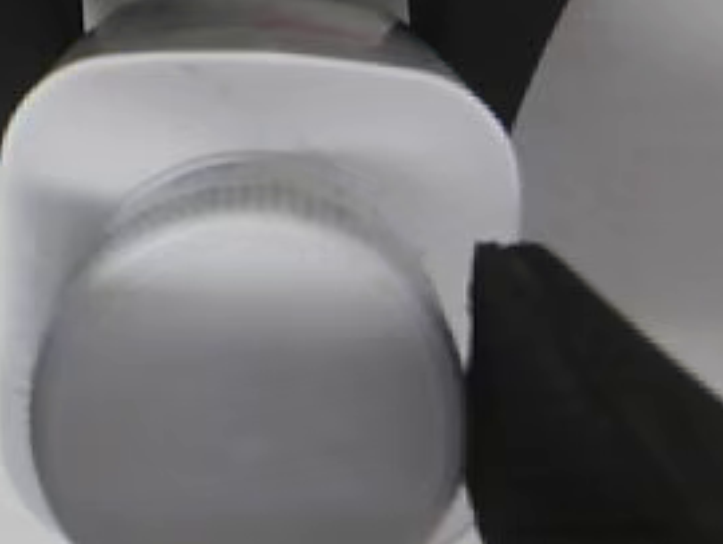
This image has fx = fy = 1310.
- Estimate how far from the lens the cap at (245, 395) is. Use a full sentence.
- The cap at (245, 395) sits 11.2 cm from the camera.
- Give me the range from the camera to the point at (25, 1). Use a full sentence.
- From the lens, the point at (25, 1) is about 15.2 cm away.
- Which lies at a shorter distance from the camera: the point at (285, 288) or the point at (405, 87)? Use a full sentence.
- Of the two, the point at (285, 288) and the point at (405, 87), the one nearest the camera is the point at (285, 288).
- What's the straight distance from the cap at (245, 395) over to the point at (60, 301)? Use a full sentence.
- The cap at (245, 395) and the point at (60, 301) are 1.8 cm apart.
- please estimate depth for the point at (242, 379)
Use a full sentence.
- The picture puts the point at (242, 379) at a depth of 11.2 cm.
- From this vantage point, how far off is the point at (301, 234)? Use a full sentence.
- From where the picture was taken, the point at (301, 234) is about 11.1 cm away.
